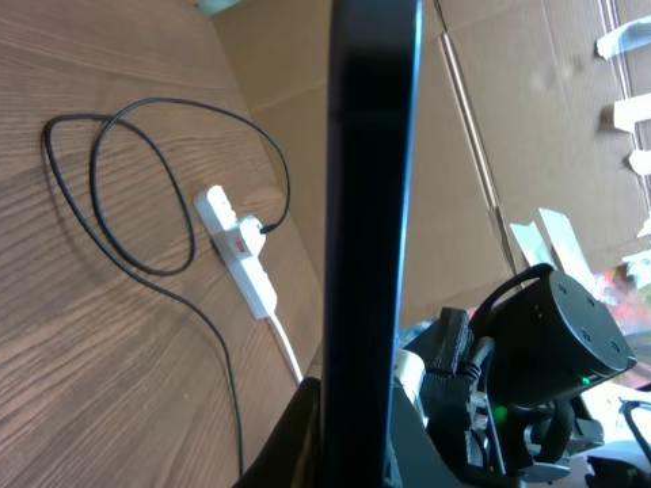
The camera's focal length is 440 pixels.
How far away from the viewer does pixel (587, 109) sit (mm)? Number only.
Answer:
881
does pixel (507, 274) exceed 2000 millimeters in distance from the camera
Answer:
no
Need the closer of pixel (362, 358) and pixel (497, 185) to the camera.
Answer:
pixel (362, 358)
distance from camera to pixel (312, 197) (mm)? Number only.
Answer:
1037
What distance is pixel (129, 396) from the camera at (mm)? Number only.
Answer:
383
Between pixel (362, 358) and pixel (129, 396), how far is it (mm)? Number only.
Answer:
387
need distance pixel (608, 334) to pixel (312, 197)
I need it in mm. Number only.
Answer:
844
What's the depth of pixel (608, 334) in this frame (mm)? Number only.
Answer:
227
